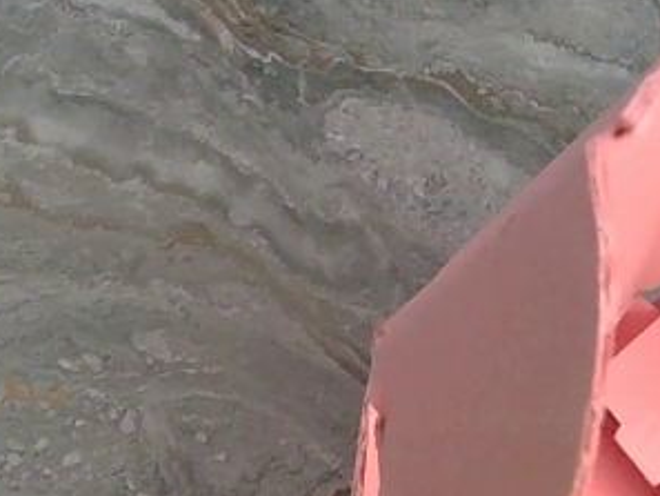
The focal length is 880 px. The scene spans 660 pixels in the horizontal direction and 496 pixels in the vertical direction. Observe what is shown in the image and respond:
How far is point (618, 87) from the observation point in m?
0.346

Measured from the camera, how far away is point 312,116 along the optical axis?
272 millimetres

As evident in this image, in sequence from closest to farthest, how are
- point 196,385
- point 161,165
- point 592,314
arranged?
point 592,314 → point 196,385 → point 161,165

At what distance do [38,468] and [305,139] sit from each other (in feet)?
0.408

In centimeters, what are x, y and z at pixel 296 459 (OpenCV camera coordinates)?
(-0.9, 5.4, 22.2)

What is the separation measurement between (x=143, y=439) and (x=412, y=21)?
177 mm

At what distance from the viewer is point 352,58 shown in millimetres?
289

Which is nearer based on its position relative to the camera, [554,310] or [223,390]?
[554,310]

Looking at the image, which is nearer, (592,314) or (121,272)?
(592,314)

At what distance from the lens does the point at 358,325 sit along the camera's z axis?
0.247m

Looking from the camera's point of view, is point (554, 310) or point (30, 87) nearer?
point (554, 310)

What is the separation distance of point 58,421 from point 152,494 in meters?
0.028

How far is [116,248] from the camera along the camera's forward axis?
0.738 ft

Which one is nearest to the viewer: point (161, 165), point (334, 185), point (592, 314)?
point (592, 314)

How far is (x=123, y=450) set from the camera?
0.668 feet

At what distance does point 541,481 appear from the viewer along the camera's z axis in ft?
0.190

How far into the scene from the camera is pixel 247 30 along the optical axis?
10.81 inches

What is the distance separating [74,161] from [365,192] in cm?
8.7

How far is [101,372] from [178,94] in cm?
8.6

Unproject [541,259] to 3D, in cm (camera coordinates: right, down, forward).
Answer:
(1.5, 0.1, 6.3)

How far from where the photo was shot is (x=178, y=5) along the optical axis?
0.266m

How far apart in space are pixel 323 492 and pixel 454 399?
0.523 ft

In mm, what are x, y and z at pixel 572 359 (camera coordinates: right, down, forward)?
(16, 7, 58)
